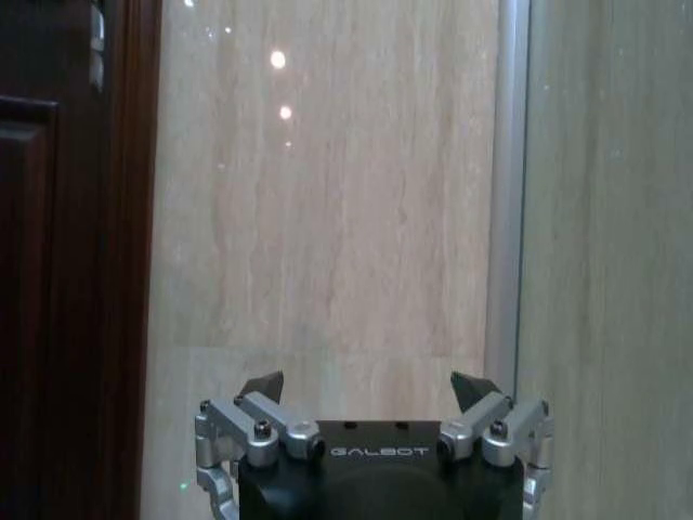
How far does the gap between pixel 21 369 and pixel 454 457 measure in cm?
73.5

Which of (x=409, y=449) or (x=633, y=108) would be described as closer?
(x=409, y=449)

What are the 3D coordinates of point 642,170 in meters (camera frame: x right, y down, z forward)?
(0.542, -0.131, 0.646)

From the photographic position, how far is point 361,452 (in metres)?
0.128

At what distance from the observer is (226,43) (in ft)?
1.710

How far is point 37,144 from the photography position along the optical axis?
1.869 feet

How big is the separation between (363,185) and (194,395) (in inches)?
13.84

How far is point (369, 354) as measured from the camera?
1.839ft

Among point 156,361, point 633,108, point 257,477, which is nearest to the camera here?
point 257,477

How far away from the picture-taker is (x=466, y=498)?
11.7 cm

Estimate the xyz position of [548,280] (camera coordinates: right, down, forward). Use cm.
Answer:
(34.7, 2.0, 61.0)

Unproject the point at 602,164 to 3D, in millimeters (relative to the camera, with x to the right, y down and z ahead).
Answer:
(461, -138, 636)

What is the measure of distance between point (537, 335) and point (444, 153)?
0.285 m

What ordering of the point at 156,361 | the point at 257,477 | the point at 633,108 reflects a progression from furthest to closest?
the point at 633,108, the point at 156,361, the point at 257,477

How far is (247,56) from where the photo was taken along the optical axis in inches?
20.73

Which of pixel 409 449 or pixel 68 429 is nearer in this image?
pixel 409 449

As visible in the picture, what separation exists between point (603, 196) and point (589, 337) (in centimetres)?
19.5

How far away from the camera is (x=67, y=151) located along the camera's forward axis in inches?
22.68

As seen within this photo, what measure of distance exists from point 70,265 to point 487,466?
689 mm

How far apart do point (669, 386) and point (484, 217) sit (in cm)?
44.5

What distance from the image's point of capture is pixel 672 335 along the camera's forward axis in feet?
2.159

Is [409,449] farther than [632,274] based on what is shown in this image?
No

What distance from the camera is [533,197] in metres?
0.578
